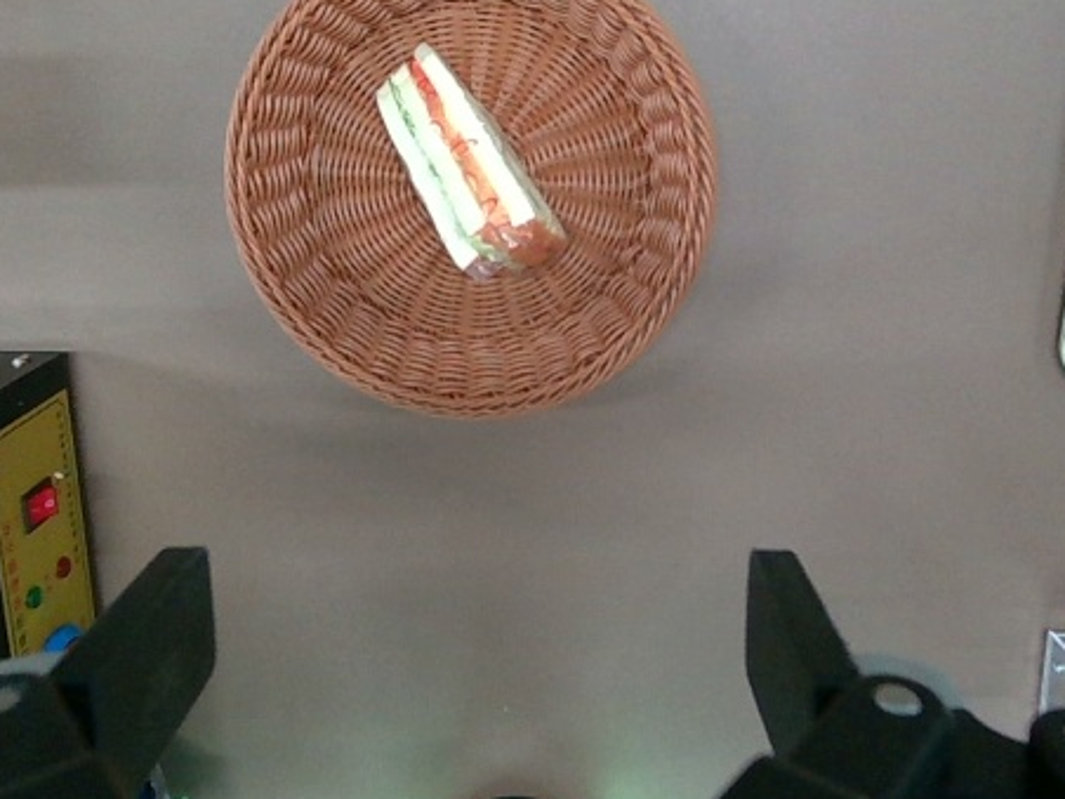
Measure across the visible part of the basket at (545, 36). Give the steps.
True size ≈ 29.0 cm
Opposite edges: (227, 170), (712, 170)
Size in the image = 712 − 227 = 485 px
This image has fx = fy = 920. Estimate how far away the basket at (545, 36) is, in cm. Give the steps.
Distance from the camera = focal length × true size / size in the image = 920 × 29.0 / 485 = 55.0 cm
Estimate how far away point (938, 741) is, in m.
0.097
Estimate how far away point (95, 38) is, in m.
0.581
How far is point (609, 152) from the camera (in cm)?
58.1
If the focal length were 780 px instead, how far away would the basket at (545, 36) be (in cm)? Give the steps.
Distance from the camera = focal length × true size / size in the image = 780 × 29.0 / 485 = 46.6 cm
